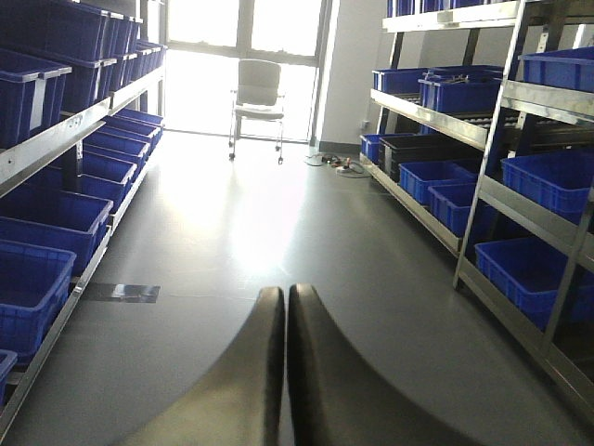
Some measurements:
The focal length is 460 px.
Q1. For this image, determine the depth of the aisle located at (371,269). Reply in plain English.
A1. The depth is 2.31 m.

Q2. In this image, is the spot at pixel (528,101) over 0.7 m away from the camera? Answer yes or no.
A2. Yes.

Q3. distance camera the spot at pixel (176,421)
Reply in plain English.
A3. Depth: 0.06 m.

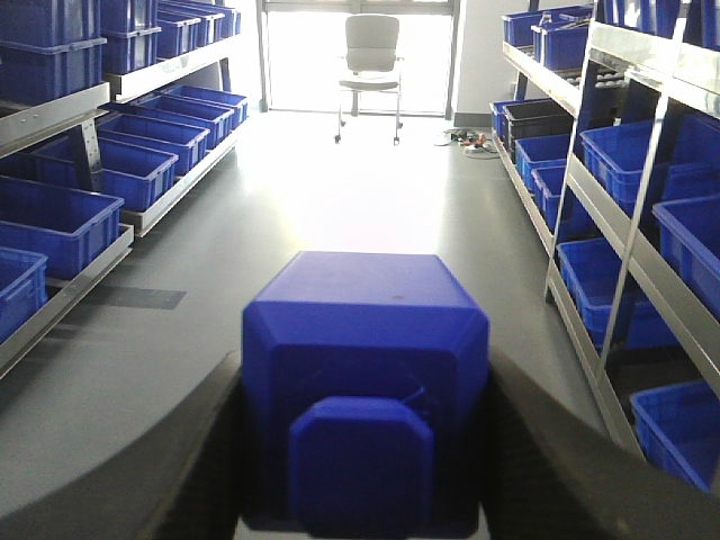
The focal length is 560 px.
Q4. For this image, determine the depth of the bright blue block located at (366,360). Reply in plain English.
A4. The depth is 0.09 m.

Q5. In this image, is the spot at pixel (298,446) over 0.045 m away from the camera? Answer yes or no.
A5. Yes.

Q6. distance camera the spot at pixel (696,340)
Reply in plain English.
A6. Depth: 1.00 m.

